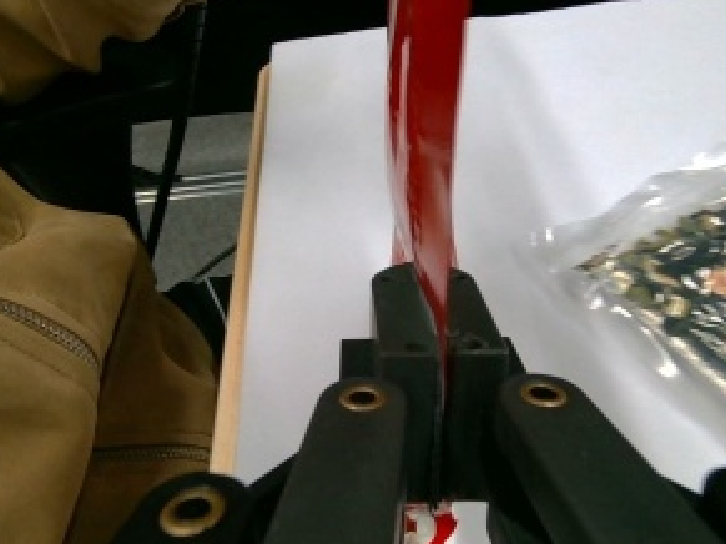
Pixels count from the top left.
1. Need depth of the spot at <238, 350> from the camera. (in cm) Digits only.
28.4
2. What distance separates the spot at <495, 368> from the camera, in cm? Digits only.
7.9
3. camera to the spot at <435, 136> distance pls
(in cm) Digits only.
7.5
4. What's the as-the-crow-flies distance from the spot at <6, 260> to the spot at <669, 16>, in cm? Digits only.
49.1
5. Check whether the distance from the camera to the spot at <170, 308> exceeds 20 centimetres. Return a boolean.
true
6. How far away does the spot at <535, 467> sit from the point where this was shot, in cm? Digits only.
6.0
